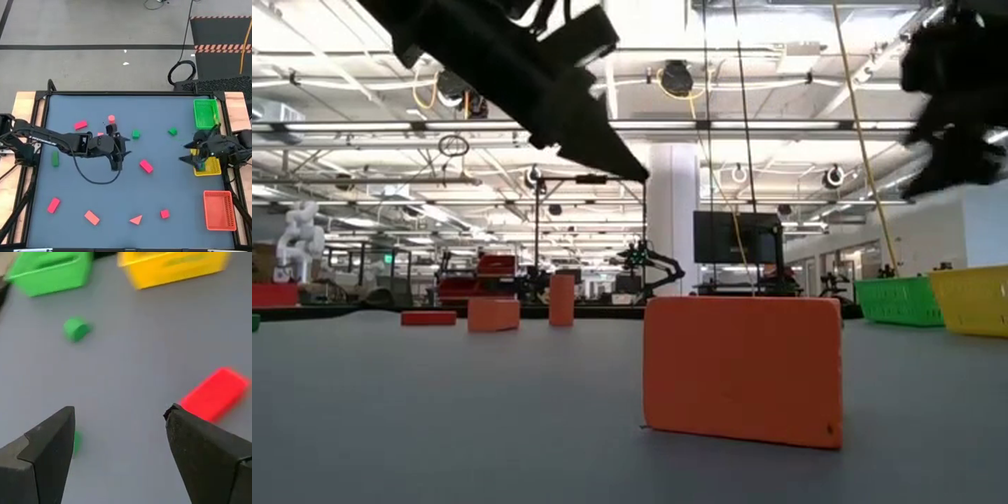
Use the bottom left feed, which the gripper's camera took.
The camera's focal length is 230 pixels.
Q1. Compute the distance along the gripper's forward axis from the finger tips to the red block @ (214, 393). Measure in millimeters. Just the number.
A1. 94

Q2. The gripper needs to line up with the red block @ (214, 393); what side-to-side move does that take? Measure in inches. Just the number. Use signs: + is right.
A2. 3.7

